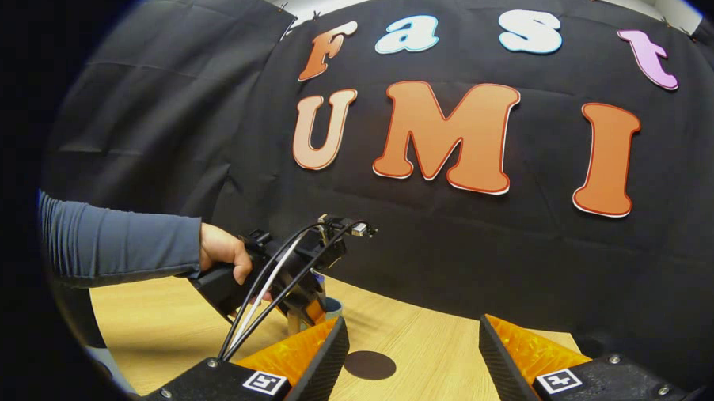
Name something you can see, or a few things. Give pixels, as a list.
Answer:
- grey-blue sleeve (115, 244)

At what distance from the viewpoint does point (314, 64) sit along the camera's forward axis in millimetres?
875

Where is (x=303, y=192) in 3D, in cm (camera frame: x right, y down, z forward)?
(-18.5, -3.1, 86.2)

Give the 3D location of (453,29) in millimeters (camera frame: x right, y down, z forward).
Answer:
(237, -575, 539)

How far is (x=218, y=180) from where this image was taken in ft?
3.20

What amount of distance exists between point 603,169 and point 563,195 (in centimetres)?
12.0

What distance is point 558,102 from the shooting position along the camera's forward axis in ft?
1.28

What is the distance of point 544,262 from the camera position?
0.43m

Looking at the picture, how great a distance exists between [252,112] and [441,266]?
1.00m

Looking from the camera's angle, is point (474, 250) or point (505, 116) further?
point (474, 250)

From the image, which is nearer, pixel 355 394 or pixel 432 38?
pixel 355 394

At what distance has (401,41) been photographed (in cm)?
64.1

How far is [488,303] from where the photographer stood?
1.668 ft

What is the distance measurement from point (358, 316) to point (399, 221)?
0.29 meters

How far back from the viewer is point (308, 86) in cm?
87.9

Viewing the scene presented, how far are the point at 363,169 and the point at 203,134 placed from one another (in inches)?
29.31

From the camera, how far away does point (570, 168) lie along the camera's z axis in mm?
385

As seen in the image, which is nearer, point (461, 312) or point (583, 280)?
point (583, 280)
